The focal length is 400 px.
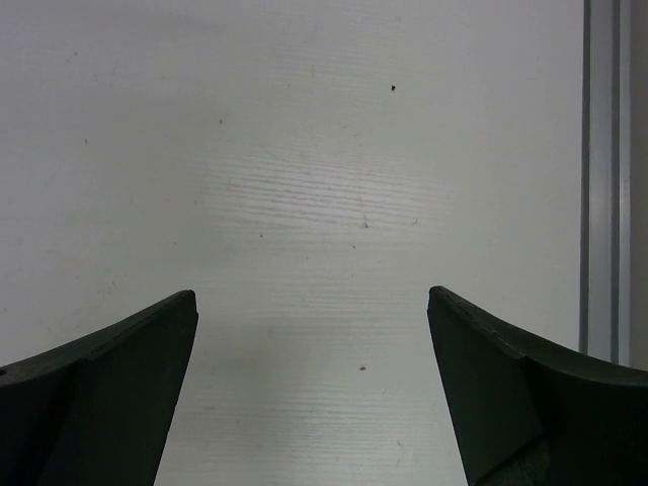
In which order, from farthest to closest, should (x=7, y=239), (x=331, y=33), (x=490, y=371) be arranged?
(x=331, y=33) → (x=7, y=239) → (x=490, y=371)

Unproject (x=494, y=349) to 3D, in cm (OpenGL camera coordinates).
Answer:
(3.8, -2.3, -8.9)

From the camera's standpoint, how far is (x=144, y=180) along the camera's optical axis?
26.5cm

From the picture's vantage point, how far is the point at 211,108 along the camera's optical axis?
27.5 centimetres

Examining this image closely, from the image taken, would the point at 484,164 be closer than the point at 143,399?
No

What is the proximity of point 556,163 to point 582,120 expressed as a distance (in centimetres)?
4.6

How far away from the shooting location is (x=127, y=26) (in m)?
0.267

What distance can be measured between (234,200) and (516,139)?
0.738 feet

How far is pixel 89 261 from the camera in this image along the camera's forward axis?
0.256 m

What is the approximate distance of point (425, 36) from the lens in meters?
0.306

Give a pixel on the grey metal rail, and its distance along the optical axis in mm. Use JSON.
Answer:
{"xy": [605, 203], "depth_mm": 330}

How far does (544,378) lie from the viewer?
70mm

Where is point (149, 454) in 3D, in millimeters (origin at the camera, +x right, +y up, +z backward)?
(-49, -58, -110)

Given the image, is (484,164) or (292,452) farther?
(484,164)

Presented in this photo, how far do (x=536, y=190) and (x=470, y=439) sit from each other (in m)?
0.264

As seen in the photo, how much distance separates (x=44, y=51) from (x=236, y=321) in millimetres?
217

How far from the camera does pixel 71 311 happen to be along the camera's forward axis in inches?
9.95

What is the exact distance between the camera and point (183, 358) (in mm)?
136
